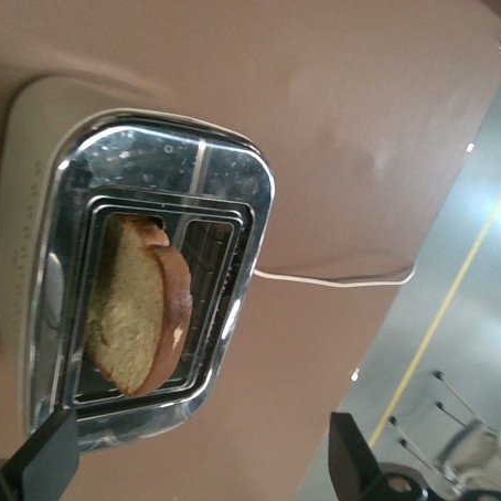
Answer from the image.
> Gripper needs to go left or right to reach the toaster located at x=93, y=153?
Left
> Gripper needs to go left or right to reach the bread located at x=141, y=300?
Left
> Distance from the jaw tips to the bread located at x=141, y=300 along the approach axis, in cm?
About 9.1 cm
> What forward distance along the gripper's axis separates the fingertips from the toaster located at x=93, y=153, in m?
About 0.073 m
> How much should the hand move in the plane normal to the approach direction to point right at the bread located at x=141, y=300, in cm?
Left by 4.4 cm, then up by 3.0 cm
